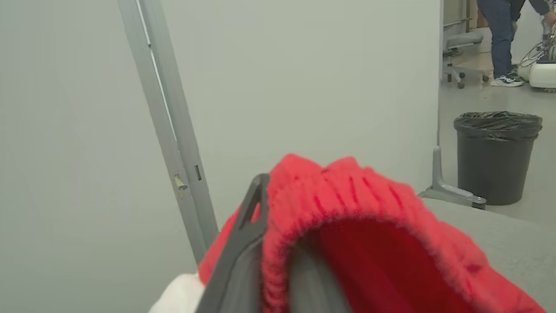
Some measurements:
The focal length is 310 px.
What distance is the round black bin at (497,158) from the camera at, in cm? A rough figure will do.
Close to 115 centimetres.

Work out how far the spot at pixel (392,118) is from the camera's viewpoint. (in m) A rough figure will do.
It's roughly 1.04 metres from the lens.

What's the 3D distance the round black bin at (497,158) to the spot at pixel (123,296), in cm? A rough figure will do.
It's about 127 centimetres.

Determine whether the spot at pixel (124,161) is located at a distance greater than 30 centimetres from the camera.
yes

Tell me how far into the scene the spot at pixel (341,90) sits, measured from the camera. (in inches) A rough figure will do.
Somewhere near 35 inches.

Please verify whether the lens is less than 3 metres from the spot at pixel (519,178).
yes

